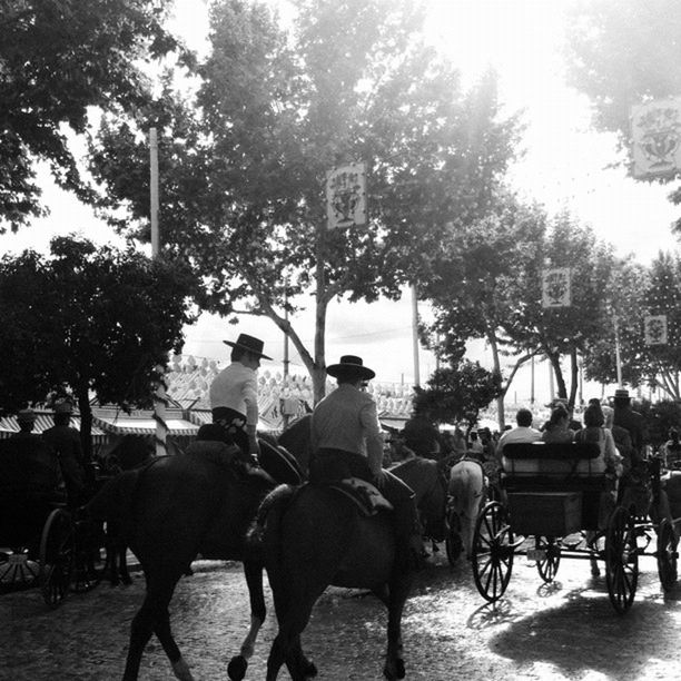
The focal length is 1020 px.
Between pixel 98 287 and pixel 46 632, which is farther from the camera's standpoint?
pixel 98 287

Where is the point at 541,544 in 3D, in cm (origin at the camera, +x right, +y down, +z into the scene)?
(229, 233, 1166)

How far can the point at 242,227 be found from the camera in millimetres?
24234

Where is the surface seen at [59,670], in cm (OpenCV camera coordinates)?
(-208, 244, 756)

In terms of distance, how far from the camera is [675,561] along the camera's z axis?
1145cm

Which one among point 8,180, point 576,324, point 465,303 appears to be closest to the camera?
point 8,180

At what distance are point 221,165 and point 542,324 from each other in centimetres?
2152

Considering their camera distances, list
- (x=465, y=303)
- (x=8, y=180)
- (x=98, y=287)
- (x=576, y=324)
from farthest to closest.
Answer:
1. (x=576, y=324)
2. (x=465, y=303)
3. (x=8, y=180)
4. (x=98, y=287)

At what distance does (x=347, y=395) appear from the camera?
24.5ft

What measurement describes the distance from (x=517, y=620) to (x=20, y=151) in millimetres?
13717

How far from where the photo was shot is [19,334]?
15.6 m

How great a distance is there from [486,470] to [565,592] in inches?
382

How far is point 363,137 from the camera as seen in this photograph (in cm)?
2314

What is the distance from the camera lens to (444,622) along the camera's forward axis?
9633mm

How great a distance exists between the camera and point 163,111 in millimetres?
22594

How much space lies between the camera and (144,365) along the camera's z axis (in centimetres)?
1689

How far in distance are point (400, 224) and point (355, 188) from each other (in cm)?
335

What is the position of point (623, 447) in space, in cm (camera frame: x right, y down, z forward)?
(360, 137, 1300)

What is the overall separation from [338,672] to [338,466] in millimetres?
1594

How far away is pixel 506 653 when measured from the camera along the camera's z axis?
319 inches

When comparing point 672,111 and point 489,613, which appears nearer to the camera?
point 489,613

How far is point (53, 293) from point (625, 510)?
9888 millimetres

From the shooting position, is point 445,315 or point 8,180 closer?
point 8,180
